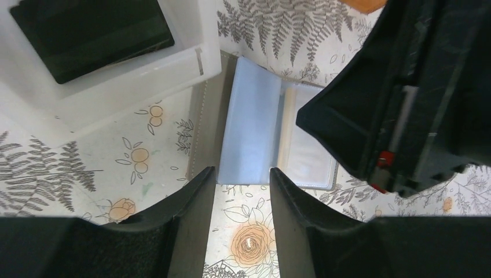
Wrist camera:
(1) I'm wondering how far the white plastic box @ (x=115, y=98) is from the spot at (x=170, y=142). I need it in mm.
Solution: Around 60 millimeters, point to point.
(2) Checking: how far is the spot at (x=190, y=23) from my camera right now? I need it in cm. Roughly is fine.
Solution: Looks like 17 centimeters.
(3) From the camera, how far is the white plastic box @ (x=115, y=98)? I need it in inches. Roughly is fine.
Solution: Its depth is about 6 inches.
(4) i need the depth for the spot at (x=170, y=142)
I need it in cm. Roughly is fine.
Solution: Estimated at 20 centimeters.
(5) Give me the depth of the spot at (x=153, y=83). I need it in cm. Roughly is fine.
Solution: That's 16 centimeters.
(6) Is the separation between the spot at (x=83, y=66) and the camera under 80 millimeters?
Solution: no
